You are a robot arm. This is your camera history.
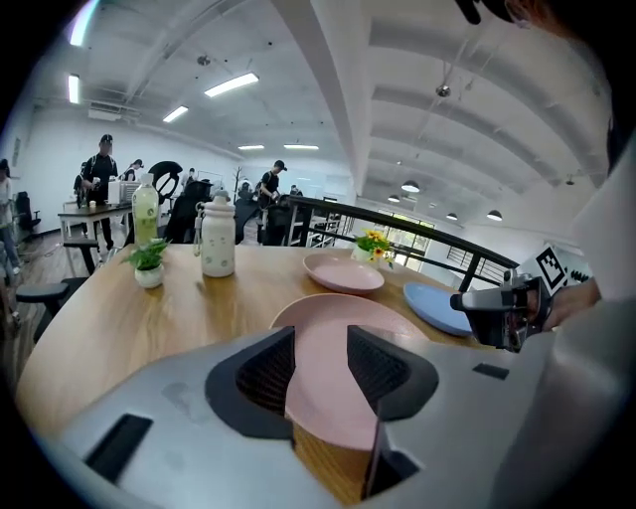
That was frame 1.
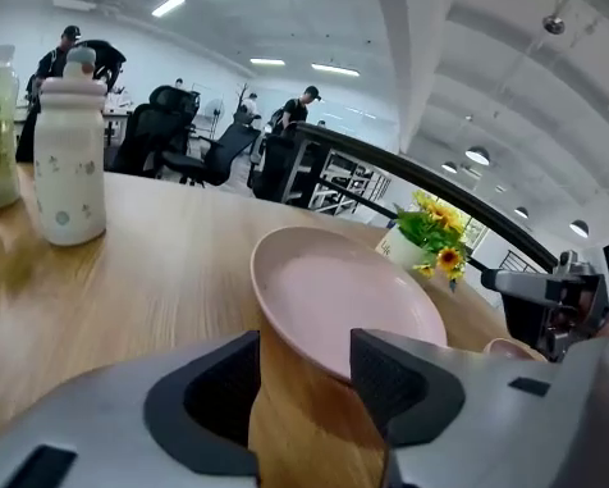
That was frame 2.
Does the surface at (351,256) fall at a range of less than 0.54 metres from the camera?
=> yes
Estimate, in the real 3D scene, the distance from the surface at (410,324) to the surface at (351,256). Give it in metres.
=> 0.139 metres
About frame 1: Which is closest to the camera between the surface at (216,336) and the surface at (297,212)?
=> the surface at (216,336)
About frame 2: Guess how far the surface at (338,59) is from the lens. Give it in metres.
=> 3.382 metres
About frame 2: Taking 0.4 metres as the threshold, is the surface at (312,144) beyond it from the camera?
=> yes
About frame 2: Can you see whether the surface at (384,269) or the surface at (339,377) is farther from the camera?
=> the surface at (384,269)
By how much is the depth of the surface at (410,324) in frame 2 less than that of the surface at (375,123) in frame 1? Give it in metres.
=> 2.894 metres
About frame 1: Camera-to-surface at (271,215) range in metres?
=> 1.547 metres
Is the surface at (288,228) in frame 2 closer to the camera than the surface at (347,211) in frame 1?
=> yes
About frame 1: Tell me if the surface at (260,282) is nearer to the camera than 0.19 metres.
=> no
